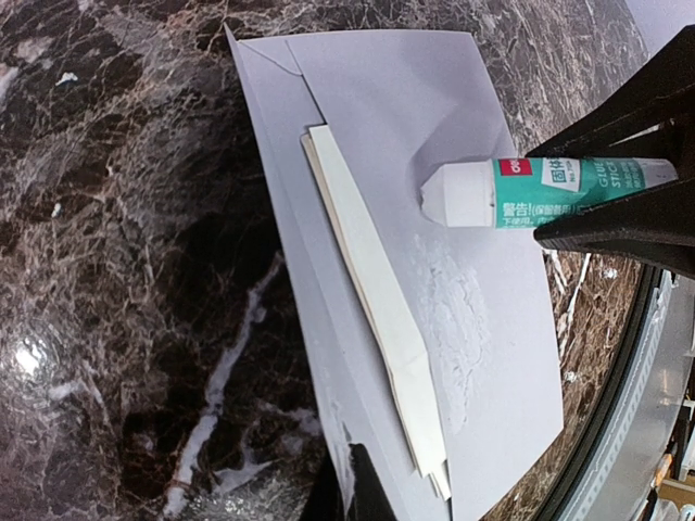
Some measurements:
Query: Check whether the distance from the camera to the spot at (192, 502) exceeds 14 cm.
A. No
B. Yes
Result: A. No
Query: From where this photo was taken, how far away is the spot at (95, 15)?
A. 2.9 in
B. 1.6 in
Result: A. 2.9 in
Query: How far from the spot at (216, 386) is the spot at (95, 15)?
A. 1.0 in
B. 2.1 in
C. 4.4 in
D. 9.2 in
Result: C. 4.4 in
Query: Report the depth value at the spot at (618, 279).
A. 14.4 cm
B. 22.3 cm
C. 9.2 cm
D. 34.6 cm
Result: B. 22.3 cm
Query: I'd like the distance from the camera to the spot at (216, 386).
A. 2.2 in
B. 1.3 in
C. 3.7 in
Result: C. 3.7 in
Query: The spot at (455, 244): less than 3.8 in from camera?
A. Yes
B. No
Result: B. No
